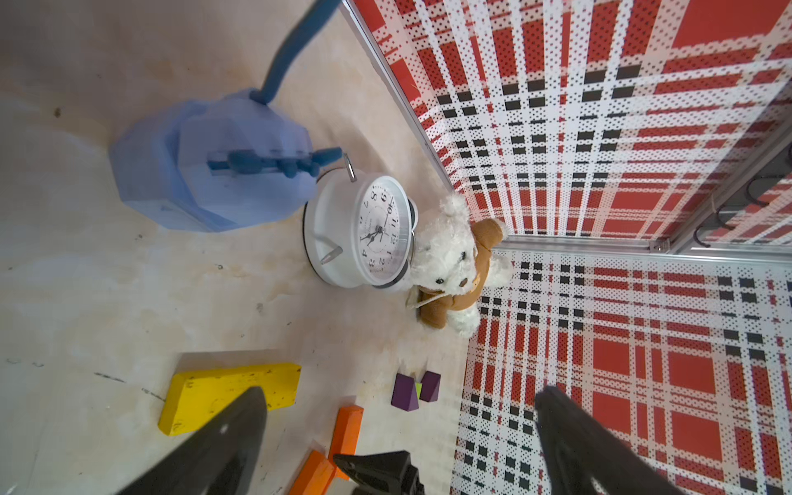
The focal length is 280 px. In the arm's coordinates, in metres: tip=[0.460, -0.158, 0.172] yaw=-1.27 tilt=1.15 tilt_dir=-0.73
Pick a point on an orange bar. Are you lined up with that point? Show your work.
Orange bar: pixel (350, 415)
Where the gripper would land, going straight down: (174, 338)
Gap right in the picture: about 0.159 m
Gap up in the picture: about -0.116 m
Picture right, in the arm's axes = (cos(yaw), sin(yaw)) = (cos(-1.27), sin(-1.27)) = (0.296, -0.955)
Picture up, in the arm's axes = (-sin(yaw), cos(yaw)) = (0.955, 0.296)
Move = gap right * picture right + gap up * picture up = 0.159 * (0.296, -0.955) + (-0.116) * (0.955, 0.296) = (-0.064, -0.186) m
New position = tip + move = (0.460, -0.158) + (-0.064, -0.186) = (0.396, -0.344) m
Distance to move = sqrt((-0.064)^2 + (-0.186)^2) = 0.197 m
Lined up (within 0.02 m)? 0.197 >= 0.02, so no
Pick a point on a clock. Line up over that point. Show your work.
Clock: pixel (359, 215)
Where the gripper would land, going straight down: (174, 338)
Gap right in the picture: about 0.102 m
Gap up in the picture: about 0.076 m
Picture right, in the arm's axes = (cos(yaw), sin(yaw)) = (cos(-1.27), sin(-1.27)) = (0.296, -0.955)
Picture up, in the arm's axes = (-sin(yaw), cos(yaw)) = (0.955, 0.296)
Move = gap right * picture right + gap up * picture up = 0.102 * (0.296, -0.955) + 0.076 * (0.955, 0.296) = (0.103, -0.075) m
New position = tip + move = (0.460, -0.158) + (0.103, -0.075) = (0.563, -0.233) m
Distance to move = sqrt(0.103^2 + (-0.075)^2) = 0.127 m
Lined up before moving (within 0.02 m)? 0.127 >= 0.02, so no
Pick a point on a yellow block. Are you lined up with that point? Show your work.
Yellow block: pixel (201, 392)
Where the gripper would land, going straight down: (174, 338)
Gap right in the picture: about 0.010 m
Gap up in the picture: about -0.031 m
Picture right, in the arm's axes = (cos(yaw), sin(yaw)) = (cos(-1.27), sin(-1.27)) = (0.296, -0.955)
Picture up, in the arm's axes = (-sin(yaw), cos(yaw)) = (0.955, 0.296)
Move = gap right * picture right + gap up * picture up = 0.010 * (0.296, -0.955) + (-0.031) * (0.955, 0.296) = (-0.027, -0.019) m
New position = tip + move = (0.460, -0.158) + (-0.027, -0.019) = (0.433, -0.177) m
Distance to move = sqrt((-0.027)^2 + (-0.019)^2) = 0.033 m
Lined up (within 0.02 m)? 0.033 >= 0.02, so no
